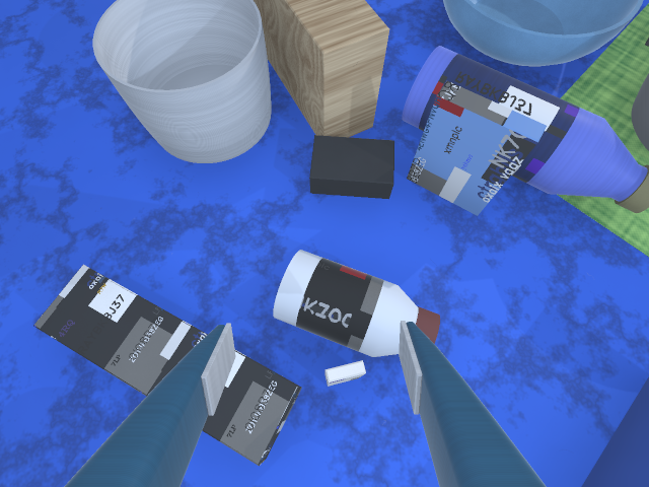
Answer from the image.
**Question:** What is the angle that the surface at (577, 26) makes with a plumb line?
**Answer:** about 56 deg

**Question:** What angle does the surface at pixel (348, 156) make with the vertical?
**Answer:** about 90 deg

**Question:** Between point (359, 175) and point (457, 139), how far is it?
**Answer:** about 7 cm

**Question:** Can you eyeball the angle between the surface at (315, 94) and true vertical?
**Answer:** about 0 deg

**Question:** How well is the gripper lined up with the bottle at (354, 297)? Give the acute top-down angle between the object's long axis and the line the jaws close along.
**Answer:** about 22 deg

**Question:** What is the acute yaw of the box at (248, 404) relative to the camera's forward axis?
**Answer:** about 62 deg

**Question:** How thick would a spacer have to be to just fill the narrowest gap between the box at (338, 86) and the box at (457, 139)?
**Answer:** about 5 cm

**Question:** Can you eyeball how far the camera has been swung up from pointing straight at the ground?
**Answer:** about 23 deg

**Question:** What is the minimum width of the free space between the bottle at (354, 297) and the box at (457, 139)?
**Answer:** about 9 cm

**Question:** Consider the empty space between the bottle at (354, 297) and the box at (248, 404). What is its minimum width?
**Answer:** about 3 cm

